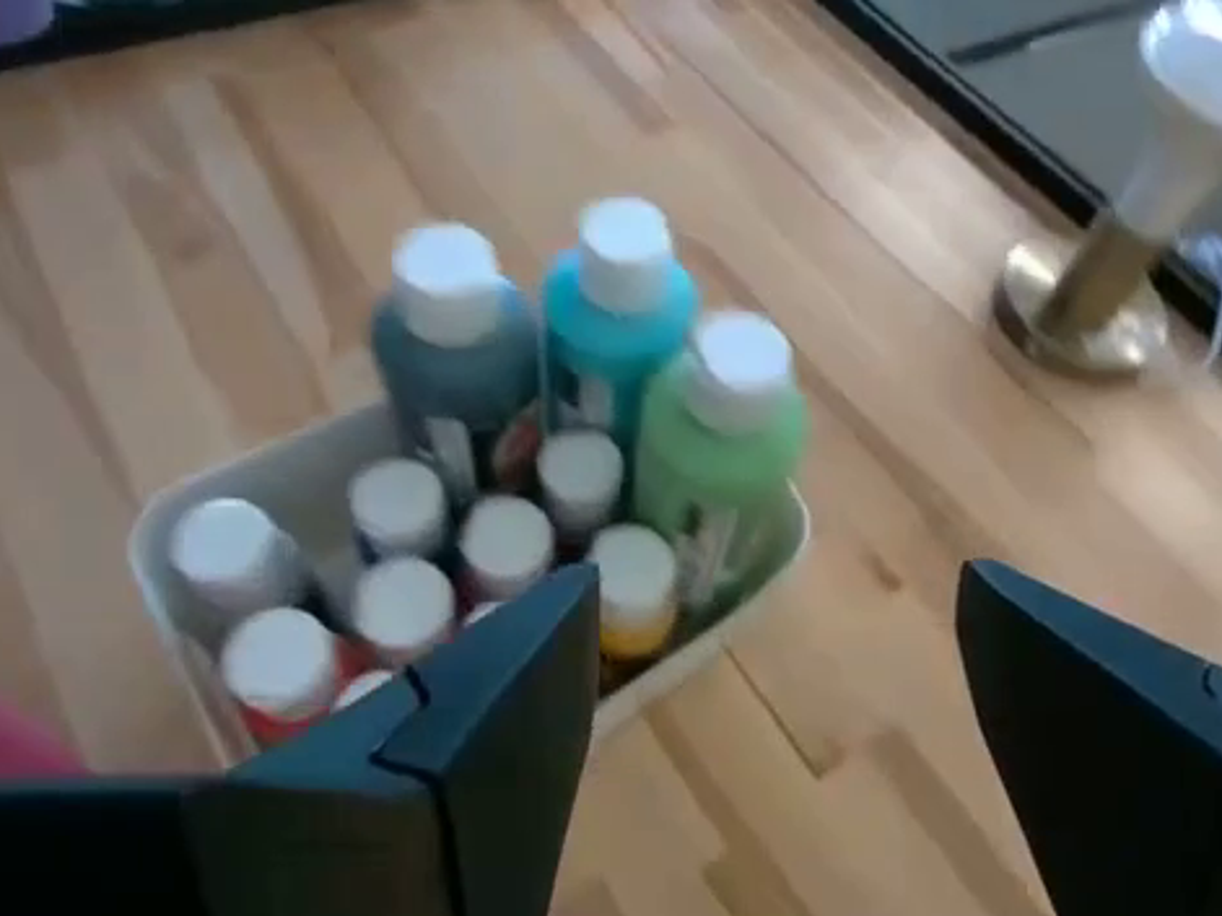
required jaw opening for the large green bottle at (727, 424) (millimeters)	44
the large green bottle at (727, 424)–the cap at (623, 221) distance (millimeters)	69
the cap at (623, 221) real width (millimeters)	26
